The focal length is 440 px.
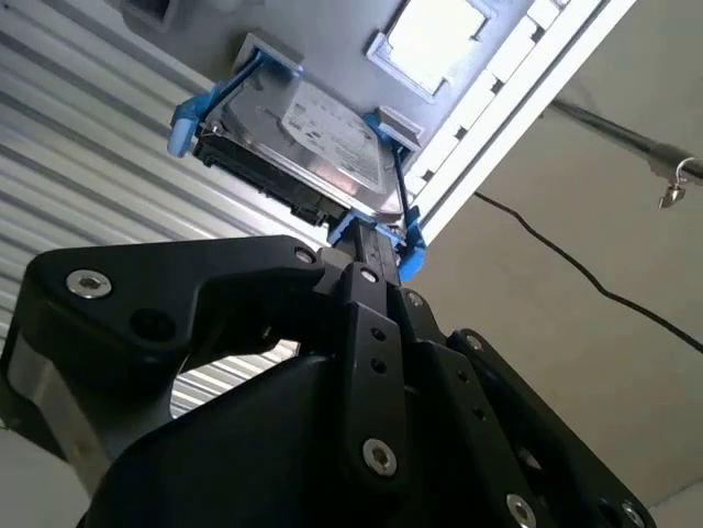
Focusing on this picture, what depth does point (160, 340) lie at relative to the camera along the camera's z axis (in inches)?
2.80

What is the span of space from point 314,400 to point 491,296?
1434 mm

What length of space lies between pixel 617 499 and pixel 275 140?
0.164 metres

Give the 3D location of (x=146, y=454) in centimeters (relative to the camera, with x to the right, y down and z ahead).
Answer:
(-2.7, 2.6, 5.8)

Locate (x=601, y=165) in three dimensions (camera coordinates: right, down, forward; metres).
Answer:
(0.691, -0.264, 1.184)

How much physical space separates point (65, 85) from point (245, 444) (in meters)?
0.342

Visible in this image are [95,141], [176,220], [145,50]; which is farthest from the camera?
[176,220]

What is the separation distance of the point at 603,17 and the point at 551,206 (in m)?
1.057

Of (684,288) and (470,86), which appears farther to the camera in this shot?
(684,288)

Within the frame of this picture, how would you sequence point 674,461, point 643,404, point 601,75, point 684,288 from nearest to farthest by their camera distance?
point 601,75
point 684,288
point 643,404
point 674,461

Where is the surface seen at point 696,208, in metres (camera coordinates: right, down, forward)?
(1.022, -0.157, 1.265)

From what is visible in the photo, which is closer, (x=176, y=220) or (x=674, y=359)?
(x=176, y=220)

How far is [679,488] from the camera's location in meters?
2.144

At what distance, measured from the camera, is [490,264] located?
4.466ft

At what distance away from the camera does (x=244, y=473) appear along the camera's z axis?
62 millimetres

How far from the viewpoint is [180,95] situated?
0.311 metres

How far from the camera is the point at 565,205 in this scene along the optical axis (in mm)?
1250

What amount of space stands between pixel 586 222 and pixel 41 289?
1436 mm

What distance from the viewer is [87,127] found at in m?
0.323

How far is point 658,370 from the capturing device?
5.464 feet

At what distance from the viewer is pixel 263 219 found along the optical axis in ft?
1.191

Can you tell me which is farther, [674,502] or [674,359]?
[674,502]

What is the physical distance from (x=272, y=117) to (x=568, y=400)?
6.246 feet
